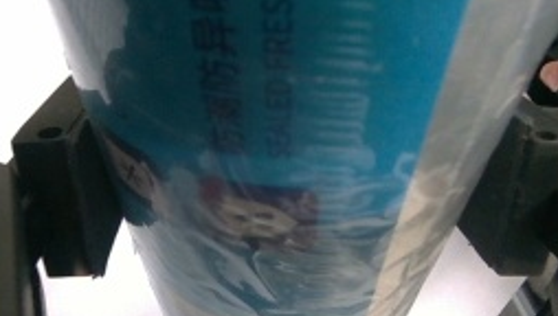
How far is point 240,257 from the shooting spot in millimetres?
78

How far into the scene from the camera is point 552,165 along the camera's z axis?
0.083 m

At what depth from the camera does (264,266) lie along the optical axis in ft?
0.259

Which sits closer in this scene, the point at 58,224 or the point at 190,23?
the point at 190,23

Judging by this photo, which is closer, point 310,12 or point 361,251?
point 310,12

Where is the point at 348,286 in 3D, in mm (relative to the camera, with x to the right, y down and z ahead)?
(12, 22, 84)

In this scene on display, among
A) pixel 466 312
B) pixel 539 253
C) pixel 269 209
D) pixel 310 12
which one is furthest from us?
pixel 466 312

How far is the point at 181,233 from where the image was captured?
0.256ft

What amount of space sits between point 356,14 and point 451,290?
1.364ft

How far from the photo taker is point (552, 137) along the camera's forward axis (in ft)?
0.274

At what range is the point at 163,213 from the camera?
7.7cm

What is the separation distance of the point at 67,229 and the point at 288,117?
0.048 metres

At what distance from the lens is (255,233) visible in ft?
0.241

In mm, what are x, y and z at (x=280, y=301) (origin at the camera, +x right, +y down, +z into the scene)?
(0, 25, 86)

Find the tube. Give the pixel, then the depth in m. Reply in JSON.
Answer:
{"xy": [304, 123], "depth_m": 0.058}

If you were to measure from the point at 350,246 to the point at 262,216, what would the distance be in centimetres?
1.6

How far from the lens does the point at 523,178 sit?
8.4 centimetres
